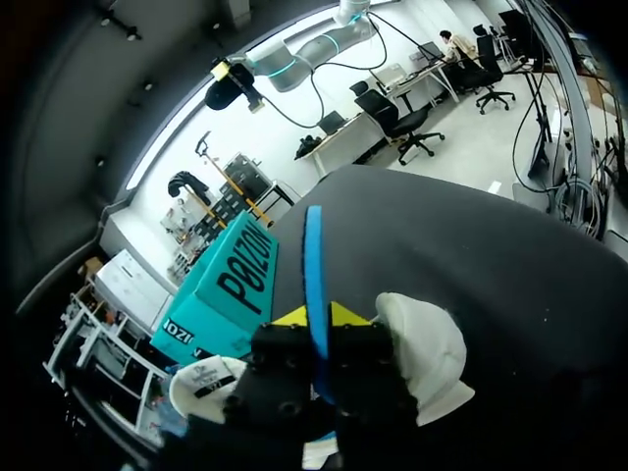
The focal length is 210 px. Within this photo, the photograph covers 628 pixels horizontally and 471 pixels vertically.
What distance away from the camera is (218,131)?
2562mm

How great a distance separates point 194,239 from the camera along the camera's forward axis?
9.910 ft

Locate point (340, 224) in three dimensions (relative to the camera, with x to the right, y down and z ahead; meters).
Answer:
(0.049, -0.016, 0.474)

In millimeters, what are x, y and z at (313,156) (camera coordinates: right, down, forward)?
(-69, -1034, 2750)

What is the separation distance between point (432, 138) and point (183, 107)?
11.004 feet

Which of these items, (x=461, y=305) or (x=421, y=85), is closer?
(x=461, y=305)

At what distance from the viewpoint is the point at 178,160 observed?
2567mm

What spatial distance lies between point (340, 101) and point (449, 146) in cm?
178.4

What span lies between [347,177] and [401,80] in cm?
327.4

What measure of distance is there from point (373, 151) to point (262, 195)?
193.0 centimetres

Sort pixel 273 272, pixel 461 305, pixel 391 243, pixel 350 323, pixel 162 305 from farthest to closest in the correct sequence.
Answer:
1. pixel 162 305
2. pixel 273 272
3. pixel 391 243
4. pixel 461 305
5. pixel 350 323

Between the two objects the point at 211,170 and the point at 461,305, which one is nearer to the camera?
the point at 461,305

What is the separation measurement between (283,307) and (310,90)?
311.3 centimetres

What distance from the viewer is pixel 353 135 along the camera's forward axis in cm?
304.5

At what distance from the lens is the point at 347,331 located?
0.080 m

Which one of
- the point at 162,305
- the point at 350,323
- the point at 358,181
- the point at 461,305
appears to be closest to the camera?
the point at 350,323

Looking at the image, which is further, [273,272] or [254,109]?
[273,272]

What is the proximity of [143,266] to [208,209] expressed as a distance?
1.545m

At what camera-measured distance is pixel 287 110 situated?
262.0cm

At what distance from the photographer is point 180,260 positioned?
2.900m

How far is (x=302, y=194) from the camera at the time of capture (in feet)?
10.423

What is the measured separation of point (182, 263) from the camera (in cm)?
290.0

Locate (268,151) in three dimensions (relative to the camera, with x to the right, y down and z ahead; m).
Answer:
(-0.734, -1.163, 2.819)
